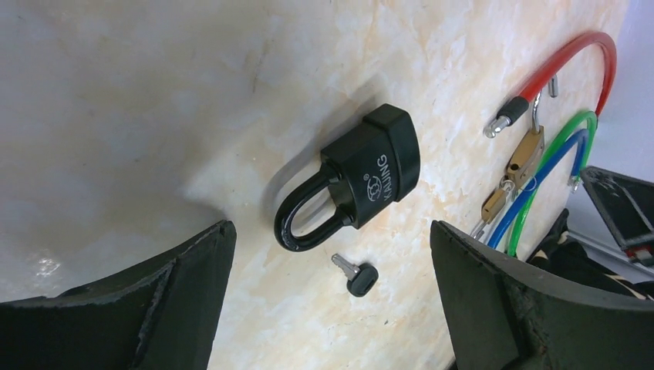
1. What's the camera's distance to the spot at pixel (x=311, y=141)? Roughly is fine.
Around 17 cm.
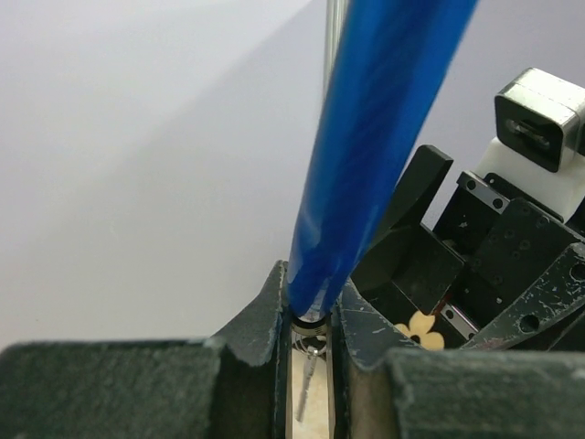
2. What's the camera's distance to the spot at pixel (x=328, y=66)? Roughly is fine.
Around 101 cm.
